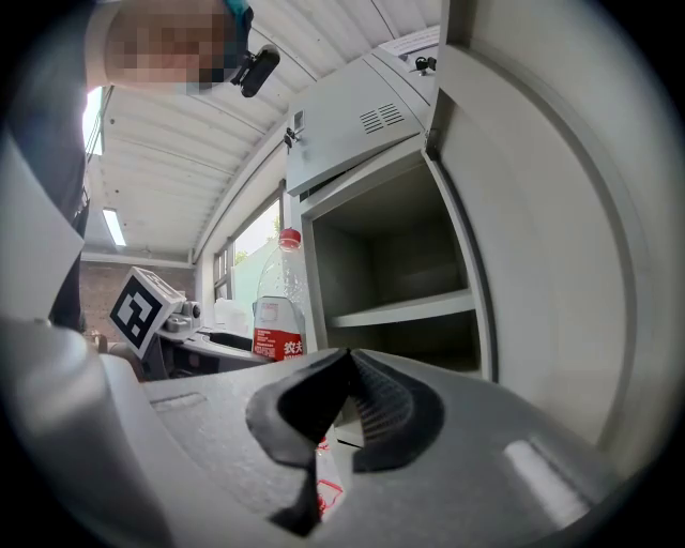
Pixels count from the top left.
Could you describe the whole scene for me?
A gripper with dark fingertips reaches in from the bottom of a round, wide-angle view, with a clear, red-labelled bottle just beyond it. A pale grey metal cabinet stands open on the right, showing its shelves. On the left are a cube with a black-and-white marker, a window and part of a person whose skin is blurred out by pixelation.
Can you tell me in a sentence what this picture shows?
A fisheye view from behind a gripper with black fingertips shows an open grey cabinet, a clear plastic bottle with a red cap, and part of a room with a white ceiling.
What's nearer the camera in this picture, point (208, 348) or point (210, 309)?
point (208, 348)
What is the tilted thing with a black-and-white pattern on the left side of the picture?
It is a white cube with a square black-and-white marker on its face.
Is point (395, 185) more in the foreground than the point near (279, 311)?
no
